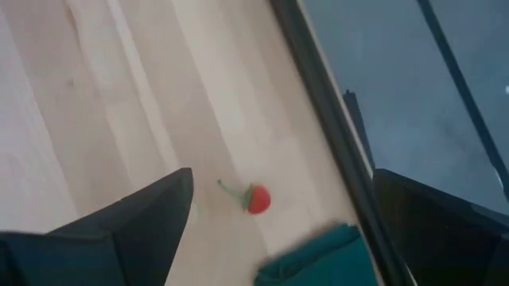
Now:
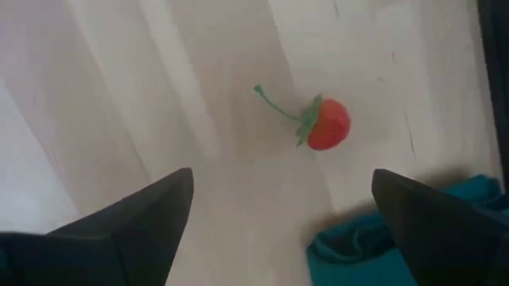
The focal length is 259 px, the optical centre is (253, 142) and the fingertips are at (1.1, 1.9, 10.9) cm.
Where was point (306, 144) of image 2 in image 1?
[247, 211]
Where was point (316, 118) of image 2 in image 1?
[251, 196]
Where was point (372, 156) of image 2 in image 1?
[287, 217]
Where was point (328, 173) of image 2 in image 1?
[262, 228]
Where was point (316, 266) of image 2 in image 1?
out of view
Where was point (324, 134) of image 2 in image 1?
[256, 205]
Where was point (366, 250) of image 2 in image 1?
[286, 274]
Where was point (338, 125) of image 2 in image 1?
[264, 199]
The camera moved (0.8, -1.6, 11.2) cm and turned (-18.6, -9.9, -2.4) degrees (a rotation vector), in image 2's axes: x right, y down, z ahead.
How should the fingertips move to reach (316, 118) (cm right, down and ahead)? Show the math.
Match in image 1: (251, 196)
Lens distortion: small
Without the rotation = (251, 196) rotated by (18.6, 9.9, 2.4) degrees = (296, 112)
Parallax in x = 296 - 316 = -20 px
Pixels from centre = 296 - 253 = 43 px
Depth = (focal length · move right - pixels from centre · move ahead) / parallax = (259 · 0.8 - 43 · 11.2) / (-20) = (207.2 - 481.6) / (-20) = -274.4 / (-20) = 13.7 cm
Right of the camera = (x - centre x) · depth / focal length = (316 - 253) · 13.7 / 259 = 3.3 cm
Down from the camera = (y - centre y) · depth / focal length = (118 - 142) · 13.7 / 259 = -1.3 cm
From the fingertips = (right, down, depth) - fingertips = (3.3, -1.3, 13.7) - (1.1, 1.9, 10.9) = (2.2, -3.2, 2.8) cm
Is that point where the fingertips would close? no
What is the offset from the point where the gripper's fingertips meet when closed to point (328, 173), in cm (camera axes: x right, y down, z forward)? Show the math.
Match in image 1: (262, 228)
Lens distortion: small
Without the rotation = (262, 228) rotated by (18.6, 9.9, 2.4) degrees = (304, 143)
Parallax in y = 143 - 173 = -30 px
Pixels from centre = 143 - 142 = 1 px
Depth = (focal length · move down - pixels from centre · move ahead) / parallax = (259 · (-1.6) - 1 · 11.2) / (-30) = (-414.4 - 11.2) / (-30) = -425.6 / (-30) = 14.2 cm
Right of the camera = (x - centre x) · depth / focal length = (328 - 253) · 14.2 / 259 = 4.1 cm
Down from the camera = (y - centre y) · depth / focal length = (173 - 142) · 14.2 / 259 = 1.7 cm
From the fingertips = (right, down, depth) - fingertips = (4.1, 1.7, 14.2) - (1.1, 1.9, 10.9) = (3.0, -0.2, 3.3) cm
Is that point where the fingertips would close? no
